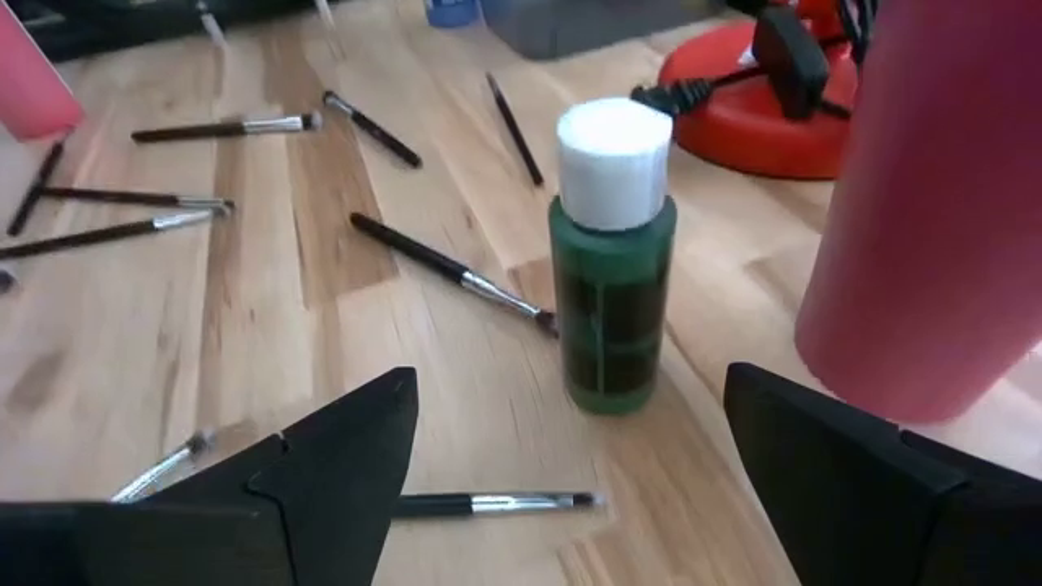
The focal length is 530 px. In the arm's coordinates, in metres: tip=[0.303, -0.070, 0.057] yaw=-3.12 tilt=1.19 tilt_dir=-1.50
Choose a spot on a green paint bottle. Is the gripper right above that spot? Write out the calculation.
Green paint bottle: at (614, 259)
Going straight down, the gripper lands at: (598, 526)
Offset right in the picture ≈ 0.011 m
Offset up in the picture ≈ 0.034 m
Picture right, in the arm's axes = (cos(yaw), sin(yaw)) = (cos(-3.12), sin(-3.12)) = (-1.000, -0.022)
Picture up, in the arm's axes = (-sin(yaw), cos(yaw)) = (0.022, -1.000)
Move = offset right · picture right + offset up · picture up = 0.011 · (-1.000, -0.022) + 0.034 · (0.022, -1.000) = (-0.010, -0.034) m
Target = tip + move = (0.303, -0.070) + (-0.010, -0.034) = (0.293, -0.104) m
Distance to move = √((-0.010)² + (-0.034)²) = 0.035 m
Lined up (within 0.02 m)? 0.035 ≥ 0.02, so no
